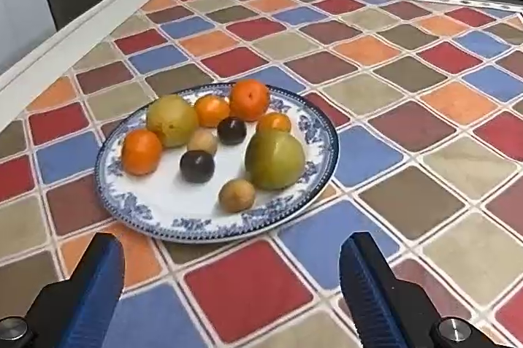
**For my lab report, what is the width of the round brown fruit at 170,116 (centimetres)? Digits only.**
5

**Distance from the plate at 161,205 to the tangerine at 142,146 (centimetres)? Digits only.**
6

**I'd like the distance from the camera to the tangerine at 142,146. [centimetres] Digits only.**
38

